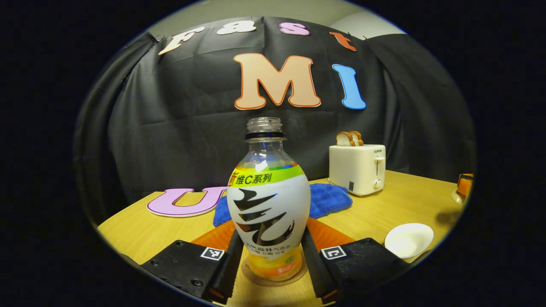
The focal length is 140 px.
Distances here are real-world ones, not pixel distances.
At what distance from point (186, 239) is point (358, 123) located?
901 mm

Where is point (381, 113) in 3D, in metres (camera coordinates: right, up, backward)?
(0.693, 0.314, -0.647)

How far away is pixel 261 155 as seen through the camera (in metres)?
0.10

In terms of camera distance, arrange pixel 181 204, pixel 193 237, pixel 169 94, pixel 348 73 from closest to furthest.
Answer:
pixel 193 237
pixel 181 204
pixel 169 94
pixel 348 73

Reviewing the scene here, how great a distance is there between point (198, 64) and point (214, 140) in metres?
0.51

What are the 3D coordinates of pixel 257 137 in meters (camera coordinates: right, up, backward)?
(-0.013, 0.016, -0.099)

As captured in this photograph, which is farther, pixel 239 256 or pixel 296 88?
pixel 296 88

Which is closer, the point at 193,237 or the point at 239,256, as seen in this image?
the point at 239,256

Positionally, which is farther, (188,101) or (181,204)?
(188,101)

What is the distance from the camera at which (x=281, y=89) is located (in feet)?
1.87

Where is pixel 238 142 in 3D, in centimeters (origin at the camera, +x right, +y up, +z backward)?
(-16.4, 7.0, -60.4)

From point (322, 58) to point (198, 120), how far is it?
0.79 metres

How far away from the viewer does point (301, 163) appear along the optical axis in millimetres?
661

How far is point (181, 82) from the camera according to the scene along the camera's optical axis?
0.51 meters

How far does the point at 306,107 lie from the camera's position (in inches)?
24.00

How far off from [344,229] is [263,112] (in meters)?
0.58

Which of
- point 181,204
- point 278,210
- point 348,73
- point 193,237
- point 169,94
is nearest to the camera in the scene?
point 278,210

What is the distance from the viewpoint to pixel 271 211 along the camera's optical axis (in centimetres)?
7.8

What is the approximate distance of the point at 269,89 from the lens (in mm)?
562

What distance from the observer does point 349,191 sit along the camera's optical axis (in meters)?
0.41

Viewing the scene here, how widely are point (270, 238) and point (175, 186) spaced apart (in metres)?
0.75

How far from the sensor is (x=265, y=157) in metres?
0.10

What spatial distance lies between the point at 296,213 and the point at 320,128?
62.5 cm
